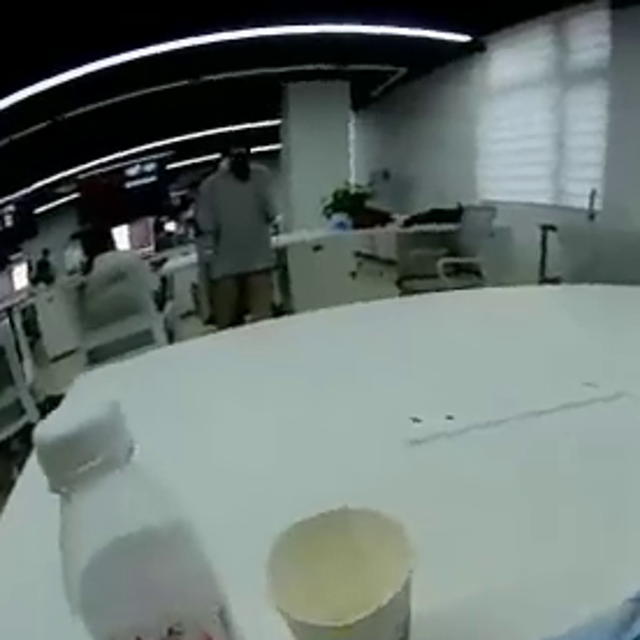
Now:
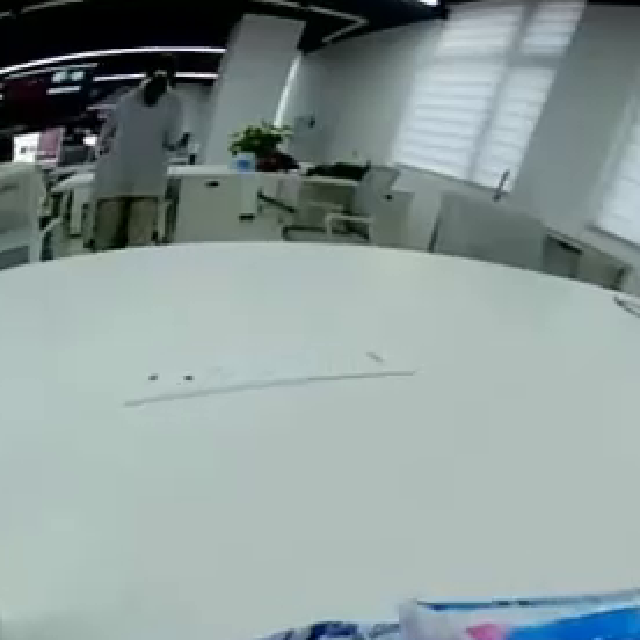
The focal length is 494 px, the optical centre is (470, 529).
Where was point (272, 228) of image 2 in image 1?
[382, 282]
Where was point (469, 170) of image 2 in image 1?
[556, 195]
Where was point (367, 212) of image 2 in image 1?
[474, 252]
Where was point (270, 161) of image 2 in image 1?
[364, 218]
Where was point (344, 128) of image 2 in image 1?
[421, 175]
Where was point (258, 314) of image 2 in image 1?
[470, 360]
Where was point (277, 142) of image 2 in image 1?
[365, 199]
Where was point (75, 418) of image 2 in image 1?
[360, 459]
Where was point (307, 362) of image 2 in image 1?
[541, 396]
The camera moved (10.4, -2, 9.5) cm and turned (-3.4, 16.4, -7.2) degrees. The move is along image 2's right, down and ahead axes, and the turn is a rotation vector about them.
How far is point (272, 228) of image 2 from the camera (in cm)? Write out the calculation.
Match in image 1: (382, 282)
Lens distortion: too large to triangulate
Depth by eye: about 272.7 cm
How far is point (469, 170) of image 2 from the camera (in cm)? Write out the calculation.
Match in image 1: (556, 195)
Lens distortion: too large to triangulate
Depth by eye: about 295.9 cm
